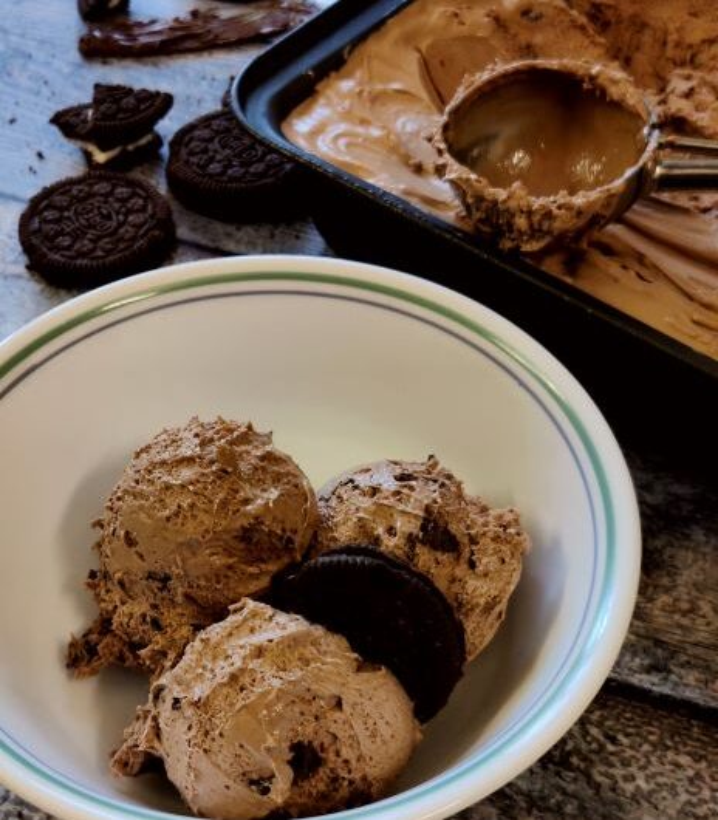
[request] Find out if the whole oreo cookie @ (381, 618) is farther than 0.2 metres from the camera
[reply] yes
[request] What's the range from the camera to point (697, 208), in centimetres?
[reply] 43.2 centimetres from the camera.
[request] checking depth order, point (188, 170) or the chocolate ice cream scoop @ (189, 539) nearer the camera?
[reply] Pretty sure it's the chocolate ice cream scoop @ (189, 539).
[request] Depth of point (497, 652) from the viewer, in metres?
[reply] Its depth is about 0.359 metres.
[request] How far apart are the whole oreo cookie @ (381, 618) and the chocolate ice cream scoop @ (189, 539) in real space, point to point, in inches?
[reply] approx 1.9 inches
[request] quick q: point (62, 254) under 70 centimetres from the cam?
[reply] yes
